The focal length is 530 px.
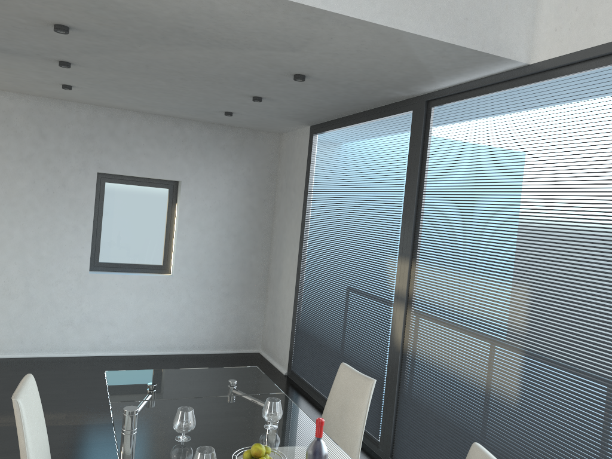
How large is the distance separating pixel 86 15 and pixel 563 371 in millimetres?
3048

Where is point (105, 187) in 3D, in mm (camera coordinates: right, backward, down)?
(-2247, -5939, -465)

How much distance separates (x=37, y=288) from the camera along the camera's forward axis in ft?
18.2

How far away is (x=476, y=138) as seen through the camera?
10.9 ft

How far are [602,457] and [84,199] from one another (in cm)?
513

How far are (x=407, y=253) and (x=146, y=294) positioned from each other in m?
3.37

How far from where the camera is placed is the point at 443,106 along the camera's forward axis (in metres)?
3.64

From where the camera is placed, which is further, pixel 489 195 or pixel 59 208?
pixel 59 208

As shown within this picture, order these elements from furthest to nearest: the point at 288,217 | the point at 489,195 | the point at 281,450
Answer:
the point at 288,217 → the point at 489,195 → the point at 281,450

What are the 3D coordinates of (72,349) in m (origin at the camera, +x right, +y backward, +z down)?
(-2.52, -5.71, 1.29)

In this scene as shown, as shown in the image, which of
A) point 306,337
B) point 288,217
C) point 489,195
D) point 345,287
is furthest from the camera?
point 288,217

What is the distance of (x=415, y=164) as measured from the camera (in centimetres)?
385

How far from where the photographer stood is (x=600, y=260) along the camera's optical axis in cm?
244

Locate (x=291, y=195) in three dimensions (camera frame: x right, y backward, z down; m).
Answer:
(-0.16, -6.00, -0.38)

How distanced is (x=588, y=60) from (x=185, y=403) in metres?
2.65

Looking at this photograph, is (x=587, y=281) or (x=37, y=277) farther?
(x=37, y=277)

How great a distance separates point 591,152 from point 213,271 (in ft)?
14.9

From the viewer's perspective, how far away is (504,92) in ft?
10.2

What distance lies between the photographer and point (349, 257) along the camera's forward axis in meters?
4.68

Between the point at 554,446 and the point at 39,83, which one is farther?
the point at 39,83

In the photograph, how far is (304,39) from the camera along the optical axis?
2849 millimetres

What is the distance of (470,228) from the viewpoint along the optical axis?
326cm

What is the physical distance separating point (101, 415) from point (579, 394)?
3.49 m
